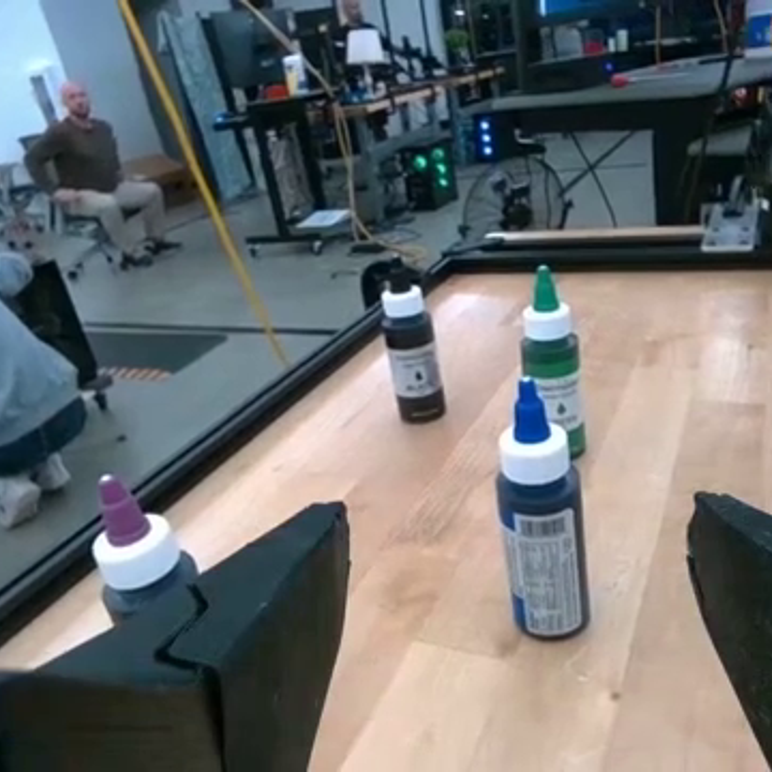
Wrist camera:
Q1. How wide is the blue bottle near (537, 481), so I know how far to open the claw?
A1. about 3.3 centimetres

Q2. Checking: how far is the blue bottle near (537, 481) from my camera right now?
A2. about 27.3 centimetres

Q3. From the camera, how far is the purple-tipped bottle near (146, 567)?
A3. about 25.1 centimetres

